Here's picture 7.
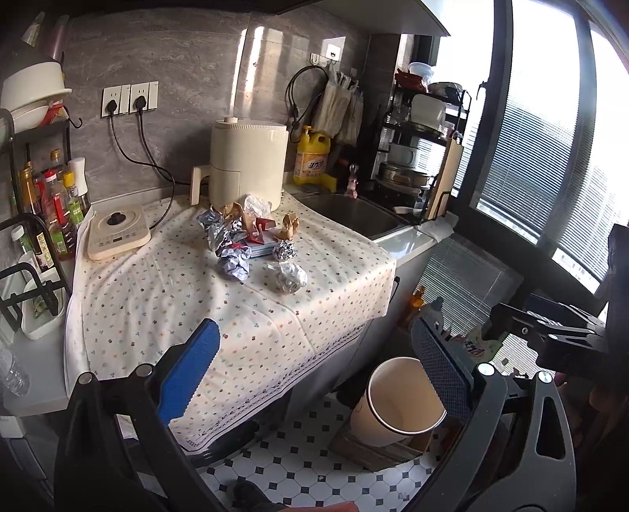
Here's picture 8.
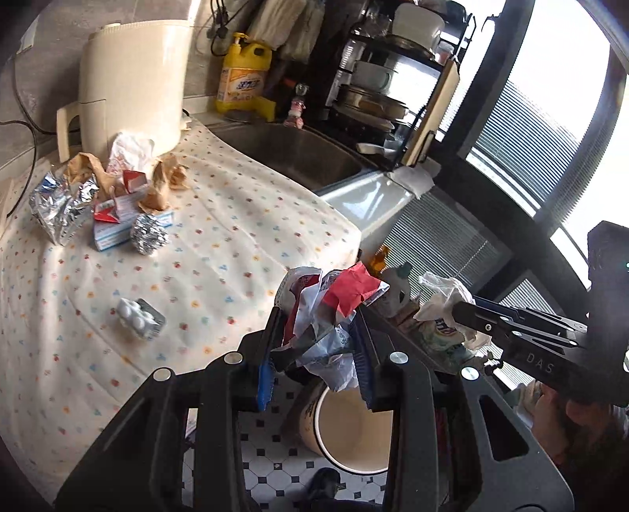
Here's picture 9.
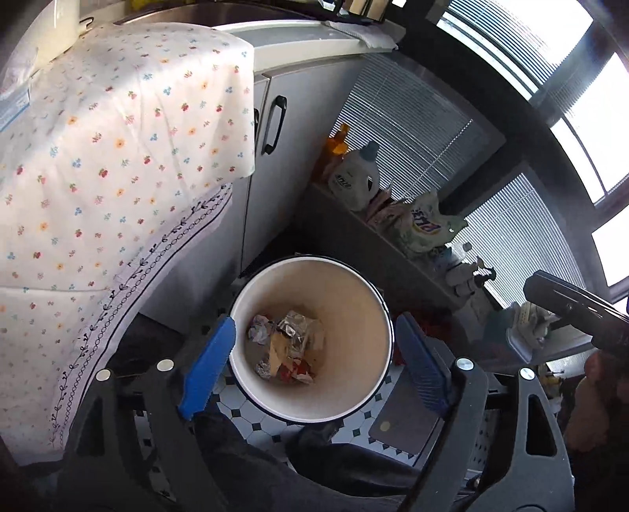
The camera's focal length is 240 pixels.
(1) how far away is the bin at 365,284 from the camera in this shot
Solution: 14 in or so.
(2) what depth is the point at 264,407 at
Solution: I'd say 10 in.
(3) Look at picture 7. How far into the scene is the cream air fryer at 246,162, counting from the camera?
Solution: Roughly 22 in from the viewpoint.
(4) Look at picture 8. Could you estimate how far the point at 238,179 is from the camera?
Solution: The camera is 14 in from the point at 238,179.
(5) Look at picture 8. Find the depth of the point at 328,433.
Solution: About 20 in.
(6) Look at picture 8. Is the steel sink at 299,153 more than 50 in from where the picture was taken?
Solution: no
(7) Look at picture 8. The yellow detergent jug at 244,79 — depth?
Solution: That's 20 in.
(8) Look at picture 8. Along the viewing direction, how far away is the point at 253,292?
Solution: Maybe 9 in.
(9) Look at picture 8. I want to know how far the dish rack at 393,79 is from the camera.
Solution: Estimated at 21 in.
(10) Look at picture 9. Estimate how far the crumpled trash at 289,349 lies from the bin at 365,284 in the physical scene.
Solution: Around 10 in.
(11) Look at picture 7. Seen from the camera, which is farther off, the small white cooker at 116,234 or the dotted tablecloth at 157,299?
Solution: The small white cooker is deeper.
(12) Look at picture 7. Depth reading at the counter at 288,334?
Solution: 16 in or so.
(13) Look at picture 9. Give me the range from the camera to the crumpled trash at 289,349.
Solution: Estimated at 19 in.
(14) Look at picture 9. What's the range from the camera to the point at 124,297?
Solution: It's roughly 10 in from the lens.
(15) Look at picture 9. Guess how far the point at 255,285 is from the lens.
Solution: Maybe 13 in.
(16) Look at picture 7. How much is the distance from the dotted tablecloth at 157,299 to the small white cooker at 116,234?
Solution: Estimated: 10 in.
